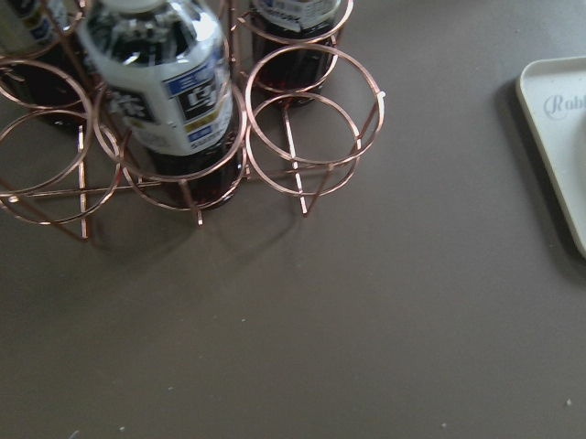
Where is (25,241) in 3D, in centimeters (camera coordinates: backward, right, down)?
(-33.1, -20.9, 1.5)

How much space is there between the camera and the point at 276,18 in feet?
0.980

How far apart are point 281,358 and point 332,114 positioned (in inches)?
8.70

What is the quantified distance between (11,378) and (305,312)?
0.721 feet

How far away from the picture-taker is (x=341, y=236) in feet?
1.200

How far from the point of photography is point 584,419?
350mm

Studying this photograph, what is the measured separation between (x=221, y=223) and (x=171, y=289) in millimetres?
66

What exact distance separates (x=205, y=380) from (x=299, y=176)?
18.3cm

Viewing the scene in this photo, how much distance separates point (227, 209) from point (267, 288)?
0.244ft

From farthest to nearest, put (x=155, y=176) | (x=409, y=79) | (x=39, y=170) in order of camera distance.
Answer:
(x=409, y=79) → (x=39, y=170) → (x=155, y=176)

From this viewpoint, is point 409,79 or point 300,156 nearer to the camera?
point 300,156

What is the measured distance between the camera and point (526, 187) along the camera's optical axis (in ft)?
1.318

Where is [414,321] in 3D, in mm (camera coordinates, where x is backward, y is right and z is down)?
(-354, 100, 83)

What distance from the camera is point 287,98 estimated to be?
38.7cm

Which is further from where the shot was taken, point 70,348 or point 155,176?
point 70,348

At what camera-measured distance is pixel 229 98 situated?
24.2 centimetres

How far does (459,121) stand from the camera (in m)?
0.412

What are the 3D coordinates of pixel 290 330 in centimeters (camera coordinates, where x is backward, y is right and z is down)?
(-33.9, -0.2, 8.7)

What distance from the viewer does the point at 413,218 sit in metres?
0.379

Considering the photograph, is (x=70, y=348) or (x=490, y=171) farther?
(x=490, y=171)

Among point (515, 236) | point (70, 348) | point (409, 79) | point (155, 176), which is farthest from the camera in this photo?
point (409, 79)

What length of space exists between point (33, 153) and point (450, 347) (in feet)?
1.242

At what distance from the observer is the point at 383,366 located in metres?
0.341
